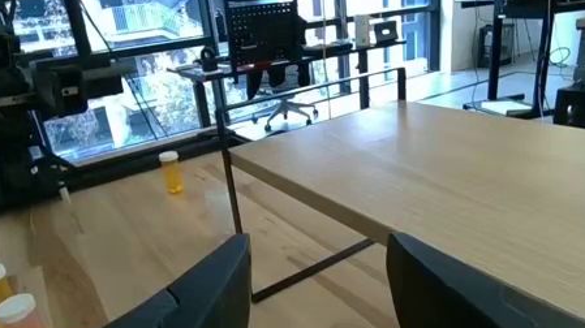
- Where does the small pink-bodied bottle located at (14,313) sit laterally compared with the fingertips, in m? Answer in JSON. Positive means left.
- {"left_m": 0.208}
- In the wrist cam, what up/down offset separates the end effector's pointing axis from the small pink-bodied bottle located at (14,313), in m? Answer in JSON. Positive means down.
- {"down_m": 0.144}
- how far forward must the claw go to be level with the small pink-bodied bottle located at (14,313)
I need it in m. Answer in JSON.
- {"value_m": 0.153}
